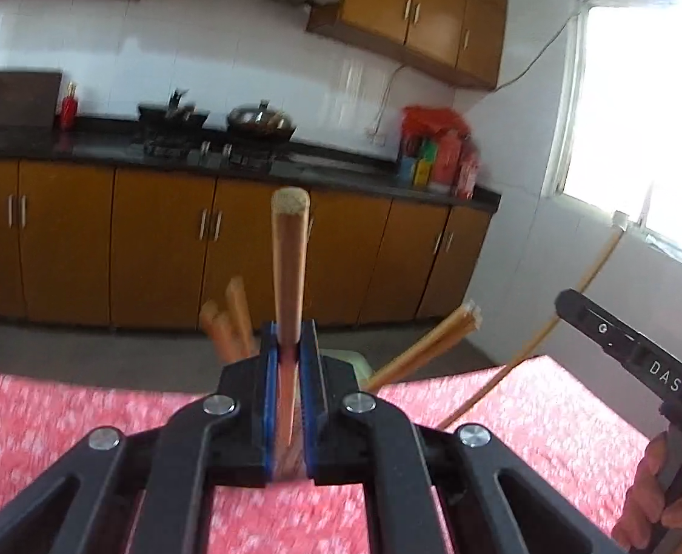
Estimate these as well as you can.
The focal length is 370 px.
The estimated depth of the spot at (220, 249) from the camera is 1.39 metres.
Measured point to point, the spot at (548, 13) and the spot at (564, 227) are 1.23 metres apart.
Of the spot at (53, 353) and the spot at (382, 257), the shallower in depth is the spot at (53, 353).
